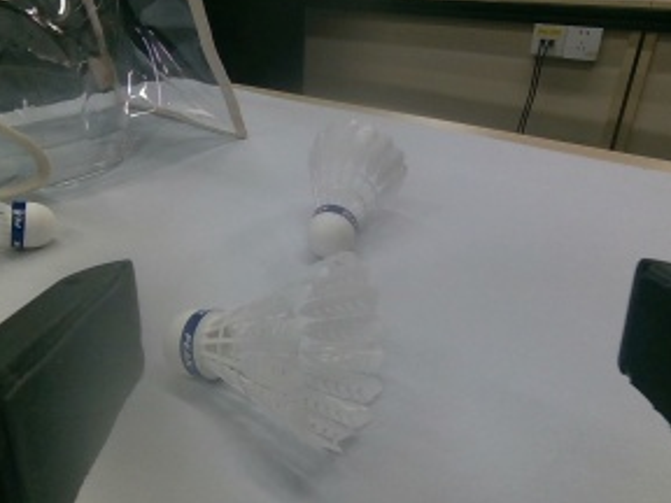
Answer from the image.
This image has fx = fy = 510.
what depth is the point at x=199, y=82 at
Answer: 17.1in
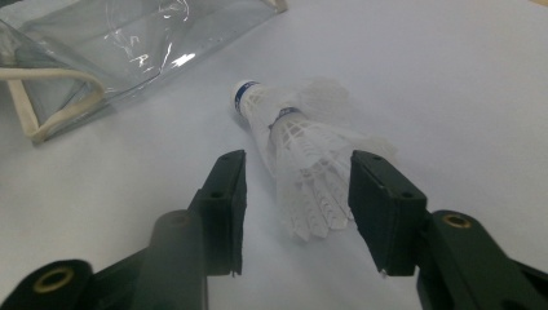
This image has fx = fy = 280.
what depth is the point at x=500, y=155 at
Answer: 6.5in
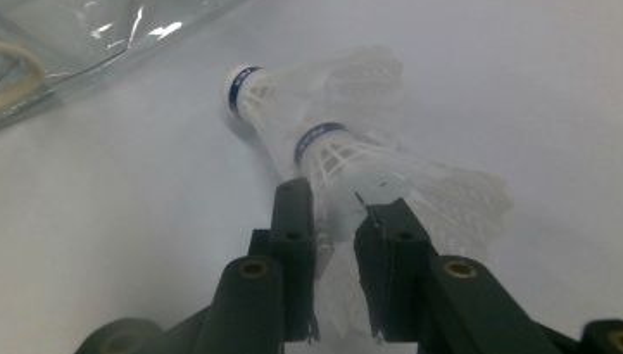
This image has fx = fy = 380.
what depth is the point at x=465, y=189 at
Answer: 5.5in
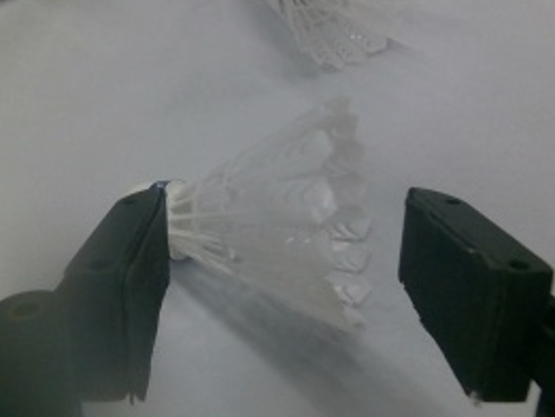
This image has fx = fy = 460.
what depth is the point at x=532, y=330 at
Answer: 2.9in
